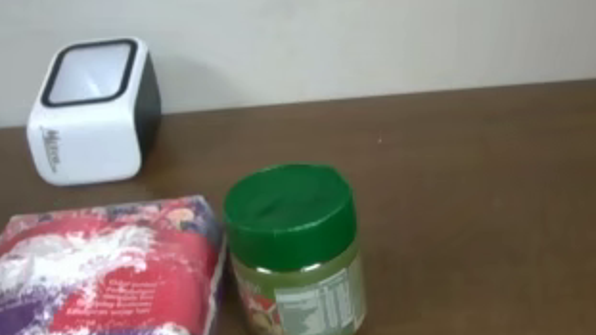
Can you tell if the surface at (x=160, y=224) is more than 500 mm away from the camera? Nope
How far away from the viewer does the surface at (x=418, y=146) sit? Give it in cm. 52.1 cm
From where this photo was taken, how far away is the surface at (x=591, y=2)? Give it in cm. 55.9 cm
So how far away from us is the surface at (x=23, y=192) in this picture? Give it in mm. 552 mm
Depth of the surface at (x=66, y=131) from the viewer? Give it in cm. 52.0 cm
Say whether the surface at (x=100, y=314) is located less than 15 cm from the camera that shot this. Nope
